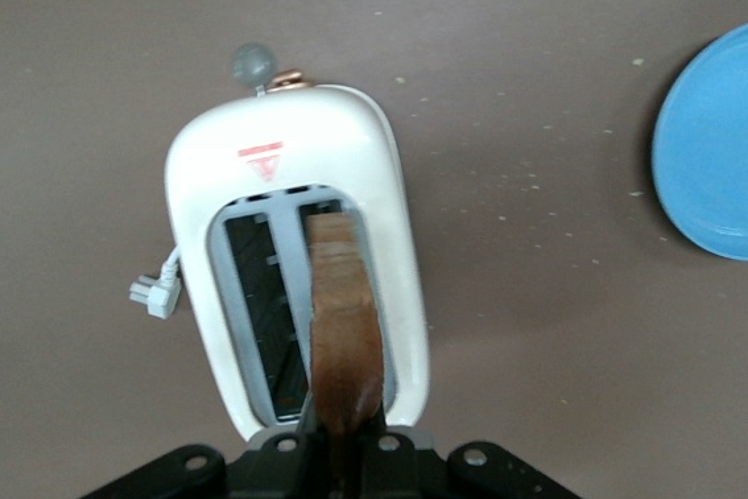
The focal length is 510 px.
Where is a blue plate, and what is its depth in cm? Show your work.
Location: (724, 139)
Opposite edges: (724, 36), (724, 255)
Apparent span = 255 − 36 = 219 px
Physical span ≈ 18.0 cm
Distance = focal length × physical span ÷ apparent span = 510 × 18.0 ÷ 219 = 41.9 cm
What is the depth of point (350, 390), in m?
0.131
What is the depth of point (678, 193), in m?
0.430
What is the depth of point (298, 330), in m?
0.294
